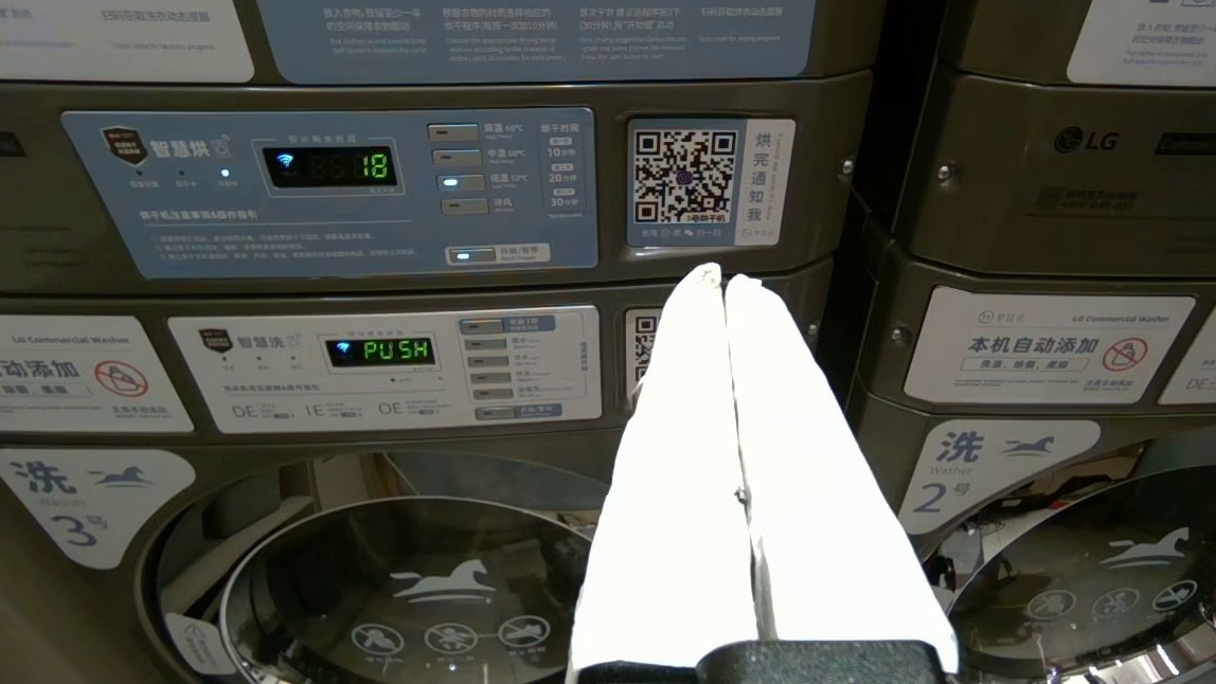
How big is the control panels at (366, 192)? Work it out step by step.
True size ~ 27.9 cm
Endpoints: (97, 195), (595, 191)
Apparent size = sqrt((595 - 97)**2 + (195 - 191)**2) = 498 px
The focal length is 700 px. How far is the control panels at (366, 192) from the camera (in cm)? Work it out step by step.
Distance = focal length * true size / apparent size = 700 * 27.9 / 498 = 39.2 cm
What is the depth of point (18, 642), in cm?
65.2
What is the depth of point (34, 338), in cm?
45.0
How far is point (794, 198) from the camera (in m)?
0.439
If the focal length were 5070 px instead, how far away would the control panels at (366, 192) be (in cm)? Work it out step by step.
Distance = focal length * true size / apparent size = 5070 * 27.9 / 498 = 284.0 cm
